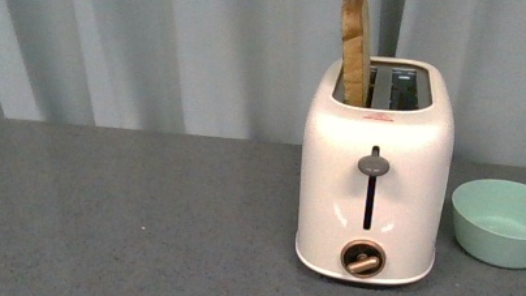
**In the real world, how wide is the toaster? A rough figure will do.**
about 12 cm

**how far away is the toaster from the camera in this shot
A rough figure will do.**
about 39 cm

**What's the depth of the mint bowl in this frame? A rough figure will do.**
about 59 cm

